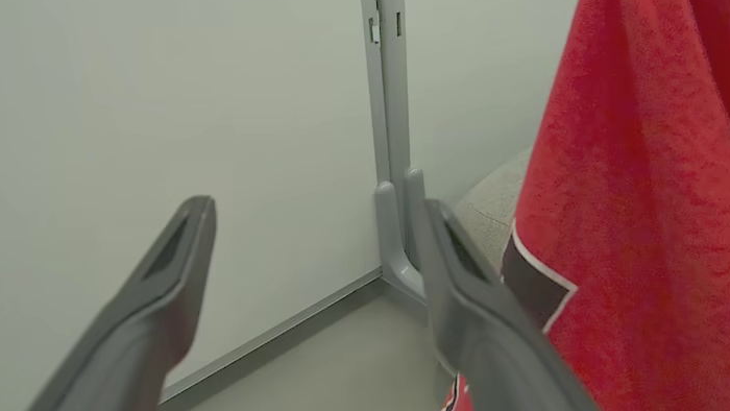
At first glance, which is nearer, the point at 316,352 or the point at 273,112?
the point at 273,112

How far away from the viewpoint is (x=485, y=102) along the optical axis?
0.97 m

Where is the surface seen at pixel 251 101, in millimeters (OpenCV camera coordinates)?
(-148, -138, 660)

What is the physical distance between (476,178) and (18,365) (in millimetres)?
820

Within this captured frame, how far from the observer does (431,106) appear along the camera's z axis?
2.883 feet

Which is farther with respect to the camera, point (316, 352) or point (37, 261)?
point (316, 352)

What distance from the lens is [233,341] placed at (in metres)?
0.76

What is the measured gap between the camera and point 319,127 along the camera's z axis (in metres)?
0.74

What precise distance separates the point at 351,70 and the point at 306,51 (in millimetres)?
87

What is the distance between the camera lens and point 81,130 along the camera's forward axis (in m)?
0.53

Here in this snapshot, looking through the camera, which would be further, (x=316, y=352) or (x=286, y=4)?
(x=316, y=352)

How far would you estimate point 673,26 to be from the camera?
0.482 ft

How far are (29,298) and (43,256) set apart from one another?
5.6cm

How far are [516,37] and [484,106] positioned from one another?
13.7cm

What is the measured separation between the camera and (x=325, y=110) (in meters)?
0.74

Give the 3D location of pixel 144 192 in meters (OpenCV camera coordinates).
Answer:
(-0.273, -0.017, 0.601)

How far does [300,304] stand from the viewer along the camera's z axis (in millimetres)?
829

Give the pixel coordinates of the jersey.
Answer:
(674, 265)
